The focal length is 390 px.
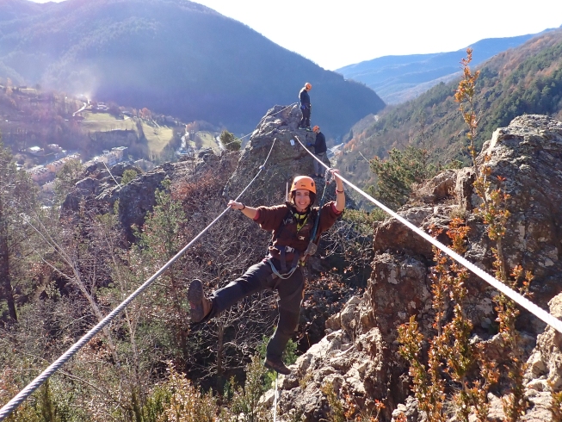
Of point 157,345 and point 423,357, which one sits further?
point 157,345

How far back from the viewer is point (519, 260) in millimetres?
3614

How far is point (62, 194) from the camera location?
720 inches

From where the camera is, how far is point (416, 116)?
80.7 m

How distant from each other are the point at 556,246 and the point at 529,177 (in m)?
0.70

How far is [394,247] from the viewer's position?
4.82 meters

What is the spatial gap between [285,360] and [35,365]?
5.90 metres

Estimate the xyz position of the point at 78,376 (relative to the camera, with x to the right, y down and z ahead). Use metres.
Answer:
(-4.38, 3.59, 8.32)

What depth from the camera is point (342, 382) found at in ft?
15.9

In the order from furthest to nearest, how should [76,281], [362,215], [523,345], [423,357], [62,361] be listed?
[362,215], [76,281], [423,357], [523,345], [62,361]

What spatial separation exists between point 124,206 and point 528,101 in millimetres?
61765

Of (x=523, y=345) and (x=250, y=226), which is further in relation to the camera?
(x=250, y=226)

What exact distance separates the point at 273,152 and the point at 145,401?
32.4ft

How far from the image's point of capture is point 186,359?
1013cm

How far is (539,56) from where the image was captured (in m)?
80.5

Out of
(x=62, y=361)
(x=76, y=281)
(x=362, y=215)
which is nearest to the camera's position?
(x=62, y=361)

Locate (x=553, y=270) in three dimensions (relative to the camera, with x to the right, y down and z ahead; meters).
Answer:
(2.37, 0.52, 3.52)

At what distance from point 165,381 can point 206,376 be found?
2.02m

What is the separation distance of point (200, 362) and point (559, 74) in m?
76.6

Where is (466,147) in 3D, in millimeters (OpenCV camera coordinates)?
(1682, -572, 3640)

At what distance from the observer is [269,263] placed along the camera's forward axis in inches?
158

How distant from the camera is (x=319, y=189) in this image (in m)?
14.0

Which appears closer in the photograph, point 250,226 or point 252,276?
point 252,276
